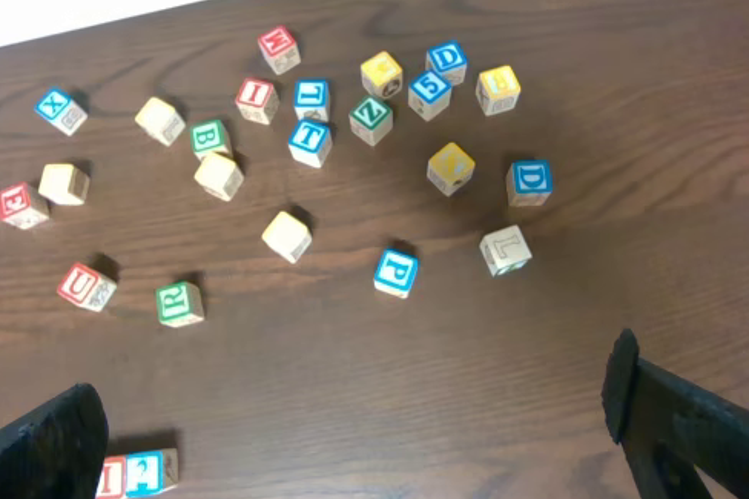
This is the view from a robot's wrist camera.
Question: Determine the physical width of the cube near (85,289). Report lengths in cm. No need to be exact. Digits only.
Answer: 4

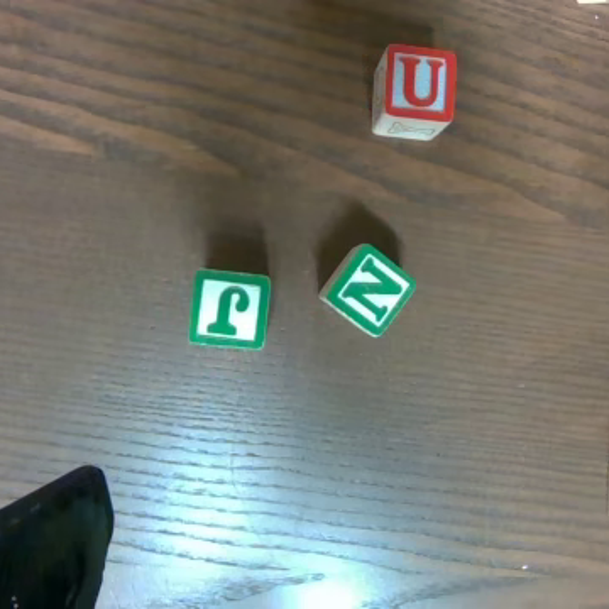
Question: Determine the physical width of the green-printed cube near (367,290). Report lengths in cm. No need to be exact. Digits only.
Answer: 3

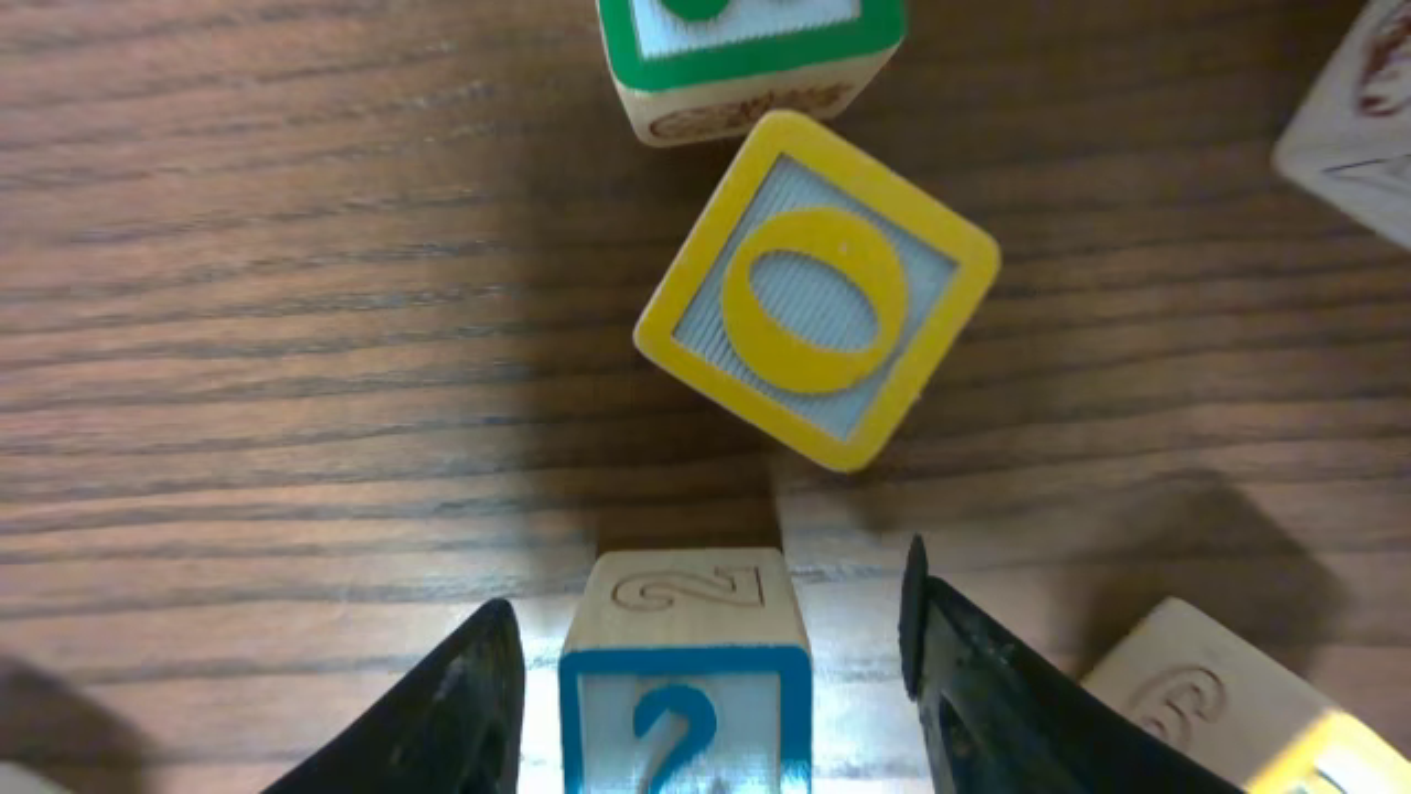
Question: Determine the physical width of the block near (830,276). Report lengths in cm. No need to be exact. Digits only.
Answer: 3

